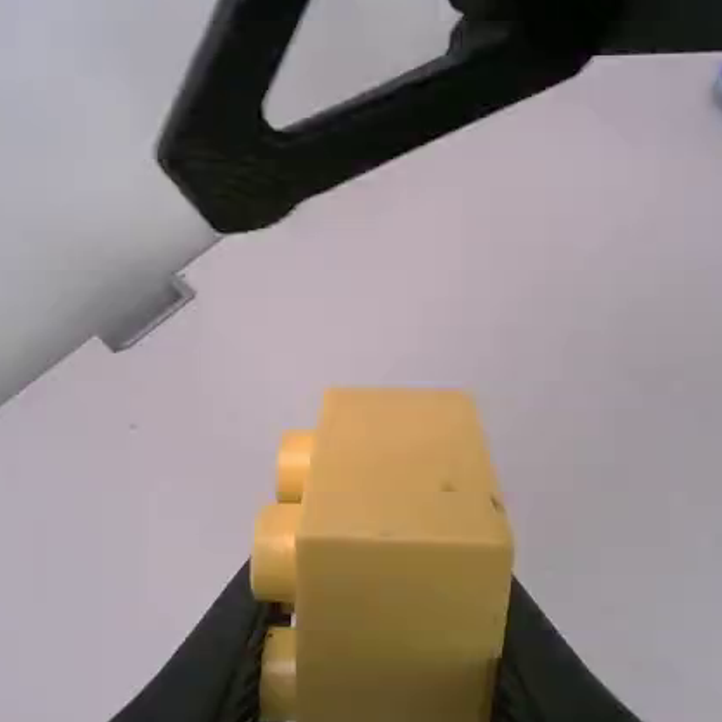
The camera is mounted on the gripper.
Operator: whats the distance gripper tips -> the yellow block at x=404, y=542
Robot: 1.4 in
